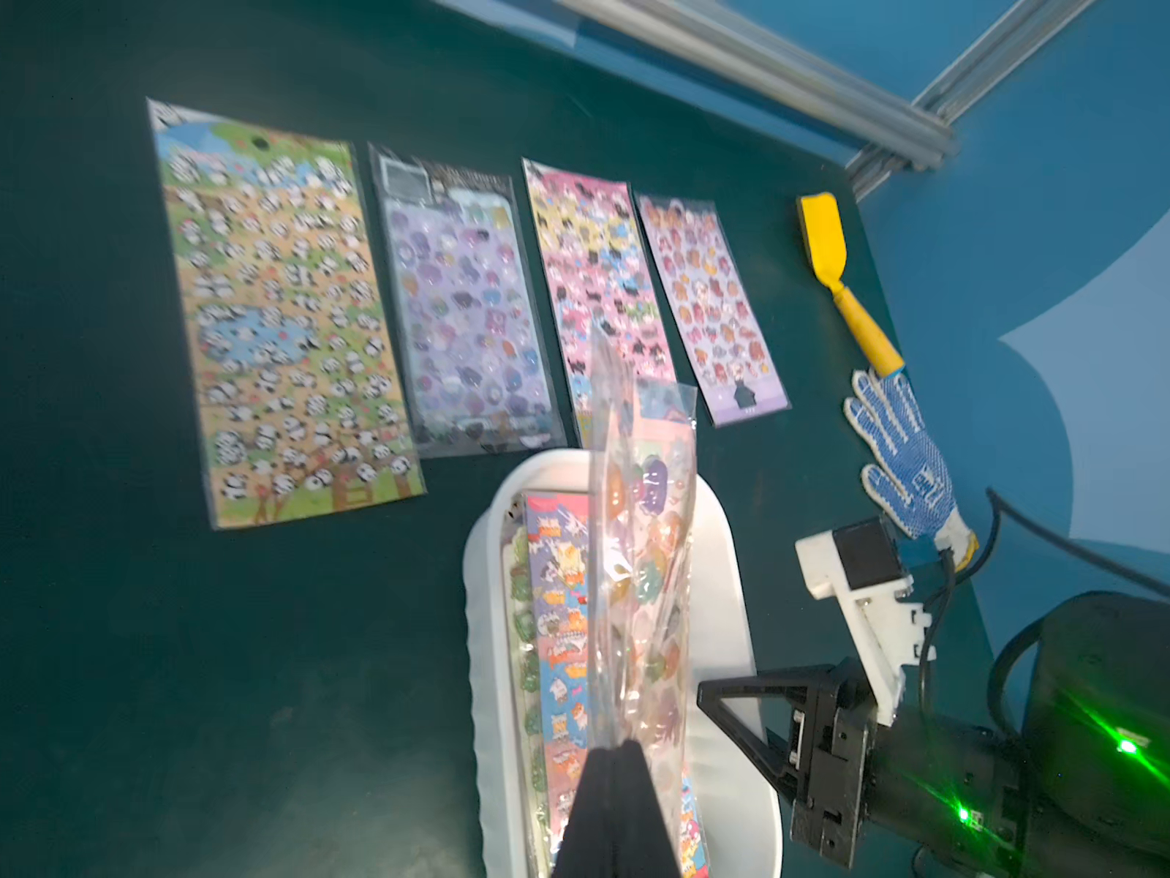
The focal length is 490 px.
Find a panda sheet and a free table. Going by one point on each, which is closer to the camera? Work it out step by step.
Panda sheet: pixel (276, 319), depth ≈ 26.7 cm
Free table: pixel (34, 341), depth ≈ 21.9 cm
Comparison: 21.9 < 26.7
Answer: free table
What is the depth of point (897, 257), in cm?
62.0
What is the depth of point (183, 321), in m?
0.247
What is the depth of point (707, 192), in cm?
47.2
